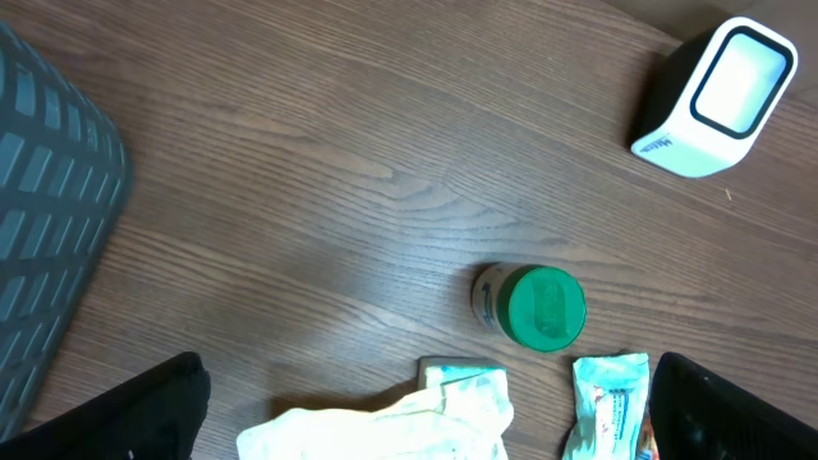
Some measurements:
Measured from the fingertips, the white box-shaped scanner is 17 inches away.
Measured from the fingertips, the grey basket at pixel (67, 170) is 10 inches away.
